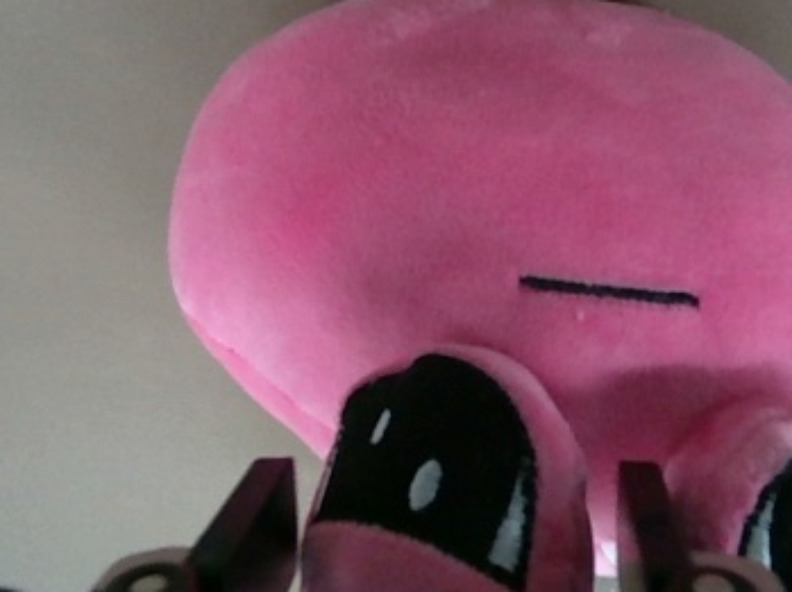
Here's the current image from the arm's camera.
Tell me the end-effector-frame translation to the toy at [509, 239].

Go 0.4 inches to the right, 2.2 inches up and 0.3 inches forward.

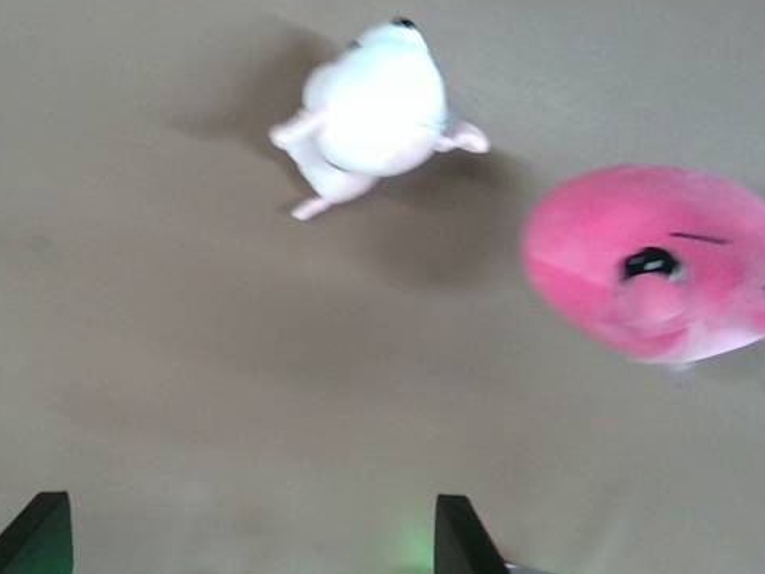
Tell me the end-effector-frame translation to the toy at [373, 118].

Go 2.7 inches to the right, 6.5 inches up and 11.5 inches forward.

